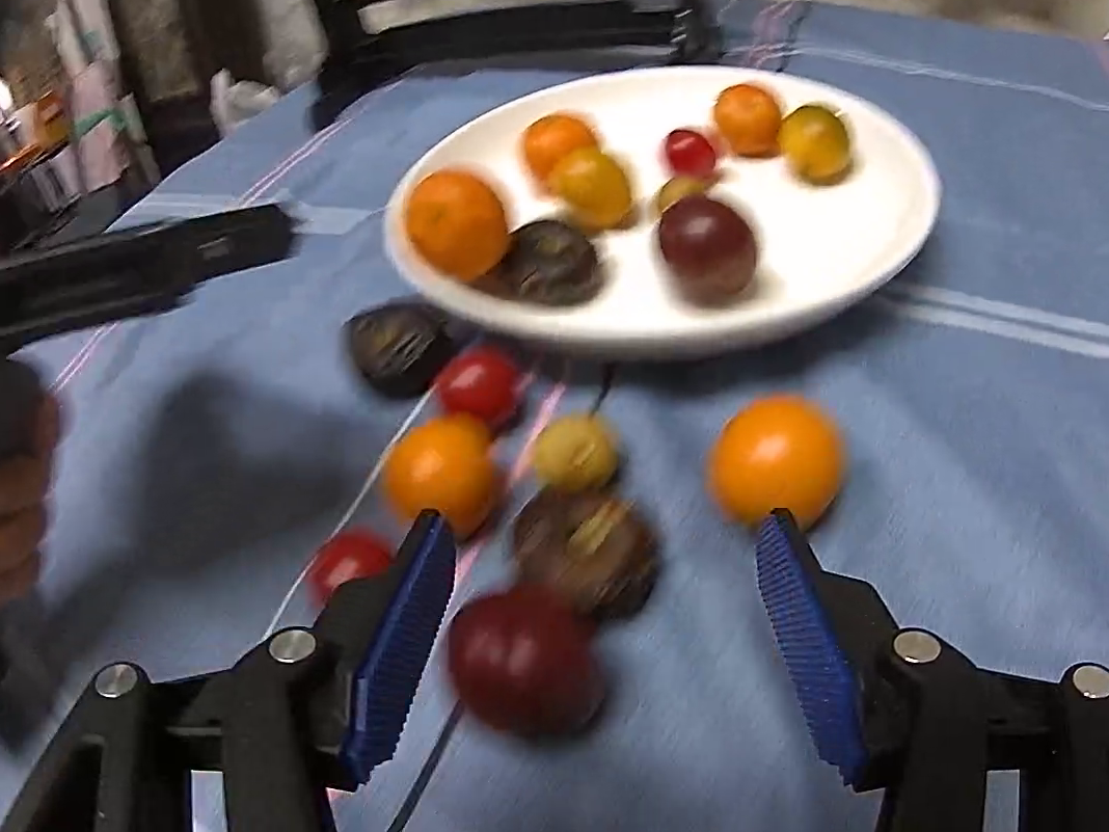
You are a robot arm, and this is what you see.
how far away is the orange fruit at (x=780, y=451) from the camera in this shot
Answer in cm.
16.5
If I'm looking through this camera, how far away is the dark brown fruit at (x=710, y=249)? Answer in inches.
9.2
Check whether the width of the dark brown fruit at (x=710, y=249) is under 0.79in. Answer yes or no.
No.
